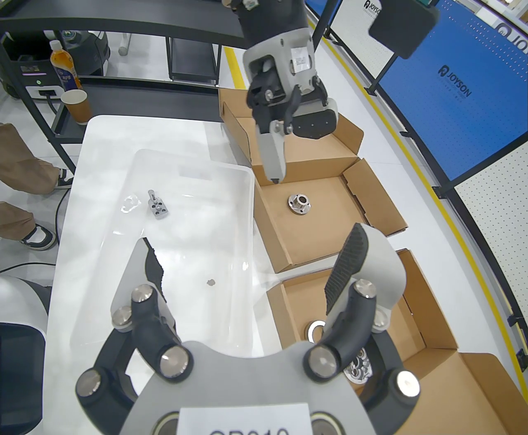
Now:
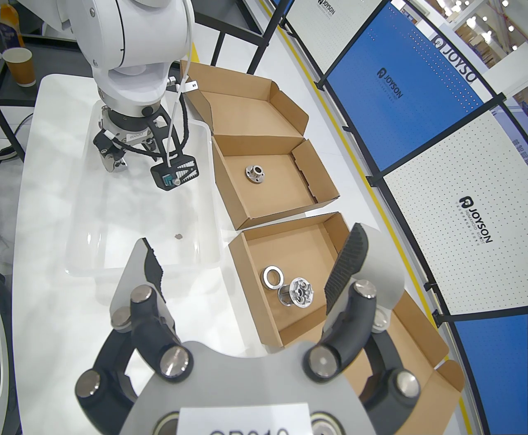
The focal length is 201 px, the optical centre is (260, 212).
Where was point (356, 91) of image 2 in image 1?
[413, 92]
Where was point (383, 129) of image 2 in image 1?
[450, 133]
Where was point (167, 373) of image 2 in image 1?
on the gripper
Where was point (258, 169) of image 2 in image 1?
[303, 199]
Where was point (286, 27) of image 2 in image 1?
[331, 37]
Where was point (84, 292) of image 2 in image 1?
hidden
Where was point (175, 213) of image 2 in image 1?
[209, 256]
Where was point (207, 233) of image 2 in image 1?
[243, 280]
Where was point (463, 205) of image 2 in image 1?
out of view
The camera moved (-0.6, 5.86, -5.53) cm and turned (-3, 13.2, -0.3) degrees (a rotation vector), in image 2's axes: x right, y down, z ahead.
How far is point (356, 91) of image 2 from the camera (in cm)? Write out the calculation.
Same point in image 1: (413, 92)
Lens distortion: too large to triangulate
Depth by eye ≈ 170.3 cm
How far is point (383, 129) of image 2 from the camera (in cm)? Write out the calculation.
Same point in image 1: (450, 133)
Lens distortion: too large to triangulate
Depth by eye ≈ 157.1 cm
